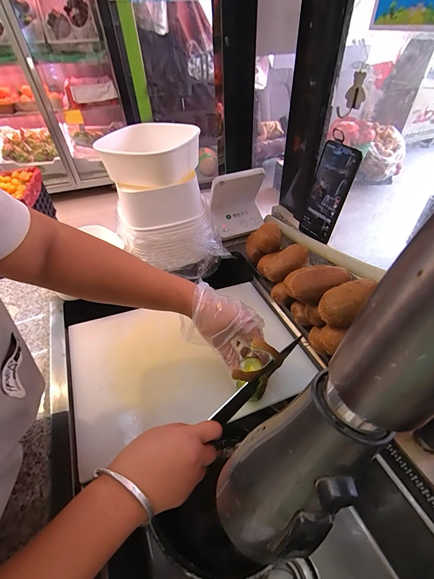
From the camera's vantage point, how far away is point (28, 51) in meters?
1.986

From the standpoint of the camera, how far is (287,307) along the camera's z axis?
0.479 metres

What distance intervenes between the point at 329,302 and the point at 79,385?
1.220ft

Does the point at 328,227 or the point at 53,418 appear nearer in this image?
the point at 53,418

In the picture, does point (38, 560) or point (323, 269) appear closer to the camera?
point (38, 560)

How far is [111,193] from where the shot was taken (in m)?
2.527

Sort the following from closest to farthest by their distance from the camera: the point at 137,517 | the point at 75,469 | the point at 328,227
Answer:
the point at 137,517
the point at 75,469
the point at 328,227

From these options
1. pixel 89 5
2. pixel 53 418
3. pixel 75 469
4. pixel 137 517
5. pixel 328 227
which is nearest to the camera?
pixel 137 517

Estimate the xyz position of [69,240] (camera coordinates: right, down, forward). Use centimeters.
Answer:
(-17.7, -5.7, 35.3)

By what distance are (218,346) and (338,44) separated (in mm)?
484

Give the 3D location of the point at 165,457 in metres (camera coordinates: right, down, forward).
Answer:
(-0.048, 0.161, 0.256)

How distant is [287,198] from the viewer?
0.639 m

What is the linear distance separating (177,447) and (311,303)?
25.1 cm

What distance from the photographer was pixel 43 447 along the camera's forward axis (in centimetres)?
34.1

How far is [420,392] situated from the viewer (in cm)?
6.1

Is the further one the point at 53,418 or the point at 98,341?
the point at 98,341

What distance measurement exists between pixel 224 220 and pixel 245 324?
1.108 ft

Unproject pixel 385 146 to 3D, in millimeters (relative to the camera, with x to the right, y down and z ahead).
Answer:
(1368, -1136, 2301)

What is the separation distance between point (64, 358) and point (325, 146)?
54.9 cm

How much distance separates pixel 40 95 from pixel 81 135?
1.170 feet

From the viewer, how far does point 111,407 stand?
1.280 ft

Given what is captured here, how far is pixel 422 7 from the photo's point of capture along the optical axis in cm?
31.7

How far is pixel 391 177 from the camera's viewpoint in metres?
2.324
